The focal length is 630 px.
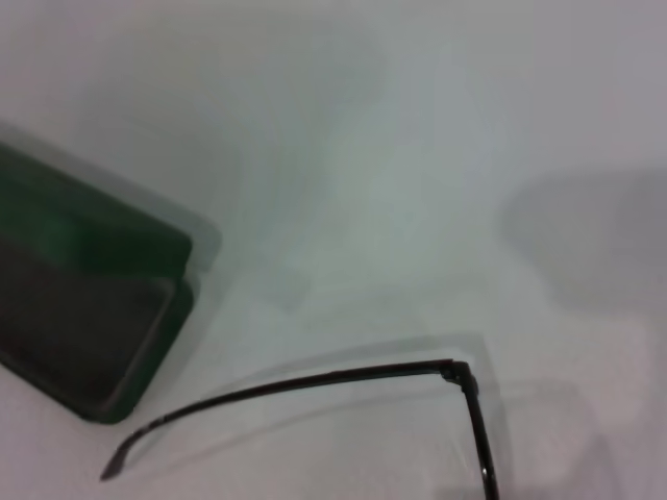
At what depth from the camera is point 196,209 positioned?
0.294m

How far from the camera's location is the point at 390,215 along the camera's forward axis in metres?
0.269

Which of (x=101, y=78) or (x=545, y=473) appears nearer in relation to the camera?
(x=545, y=473)

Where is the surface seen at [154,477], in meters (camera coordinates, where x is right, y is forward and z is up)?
(-0.075, 0.258, -0.092)

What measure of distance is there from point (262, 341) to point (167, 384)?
0.149ft

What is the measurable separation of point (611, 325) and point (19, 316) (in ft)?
0.799

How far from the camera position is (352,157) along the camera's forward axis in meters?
0.281

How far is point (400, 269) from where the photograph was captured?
26.1cm

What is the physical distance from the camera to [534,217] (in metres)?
0.253

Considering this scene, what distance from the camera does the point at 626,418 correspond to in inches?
8.74

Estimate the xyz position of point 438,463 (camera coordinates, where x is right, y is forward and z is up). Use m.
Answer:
(0.036, 0.233, -0.078)

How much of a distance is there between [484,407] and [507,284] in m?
0.049

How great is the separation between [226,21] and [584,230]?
19.6cm

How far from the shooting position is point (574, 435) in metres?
0.224

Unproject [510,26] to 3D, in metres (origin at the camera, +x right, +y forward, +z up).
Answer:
(0.075, 0.282, 0.100)

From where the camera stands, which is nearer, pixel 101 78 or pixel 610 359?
pixel 610 359

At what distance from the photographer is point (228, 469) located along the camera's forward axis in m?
0.253

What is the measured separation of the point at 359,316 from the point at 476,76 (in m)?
0.117

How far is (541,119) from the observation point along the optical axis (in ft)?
0.871
